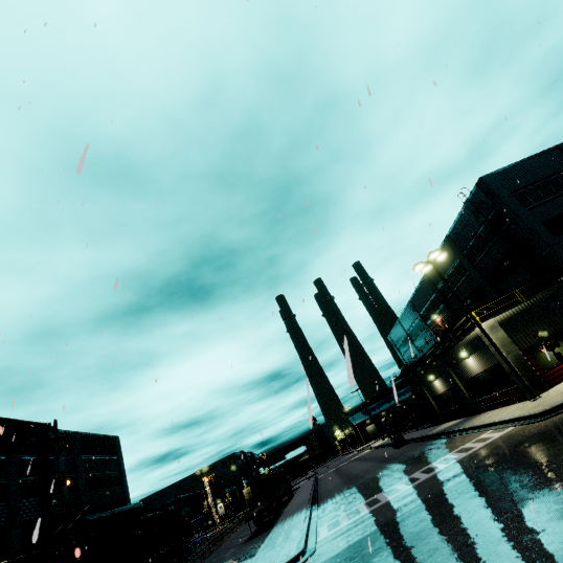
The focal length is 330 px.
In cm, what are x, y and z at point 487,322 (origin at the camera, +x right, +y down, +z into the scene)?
(1317, 264, 2062)

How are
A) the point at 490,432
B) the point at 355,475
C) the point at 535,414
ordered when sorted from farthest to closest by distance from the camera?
1. the point at 355,475
2. the point at 490,432
3. the point at 535,414

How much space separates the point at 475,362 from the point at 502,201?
12544 mm

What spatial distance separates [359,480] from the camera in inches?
1031

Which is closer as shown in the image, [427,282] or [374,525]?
[374,525]

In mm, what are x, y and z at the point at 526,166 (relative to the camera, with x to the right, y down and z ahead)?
(20362, -9463, 26395)

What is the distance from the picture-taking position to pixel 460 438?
20.1 m

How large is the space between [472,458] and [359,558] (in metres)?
7.20

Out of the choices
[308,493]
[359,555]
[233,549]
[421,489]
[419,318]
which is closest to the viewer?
[359,555]

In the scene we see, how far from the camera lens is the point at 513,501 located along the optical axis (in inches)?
303

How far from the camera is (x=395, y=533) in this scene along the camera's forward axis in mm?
10029

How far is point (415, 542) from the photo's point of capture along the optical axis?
8.48 m

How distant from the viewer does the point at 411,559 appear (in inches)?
303

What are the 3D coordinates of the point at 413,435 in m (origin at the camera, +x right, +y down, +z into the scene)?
(14.78, 17.09, 36.45)

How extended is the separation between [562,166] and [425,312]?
23.4 metres

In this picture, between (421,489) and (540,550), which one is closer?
(540,550)

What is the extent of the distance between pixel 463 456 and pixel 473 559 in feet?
34.3

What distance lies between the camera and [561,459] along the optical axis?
8.55 m

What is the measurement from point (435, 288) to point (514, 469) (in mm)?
31909

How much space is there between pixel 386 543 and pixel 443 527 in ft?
6.49

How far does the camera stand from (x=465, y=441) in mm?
18684

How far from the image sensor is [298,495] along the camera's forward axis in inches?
1563

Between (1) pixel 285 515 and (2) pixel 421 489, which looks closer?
(2) pixel 421 489
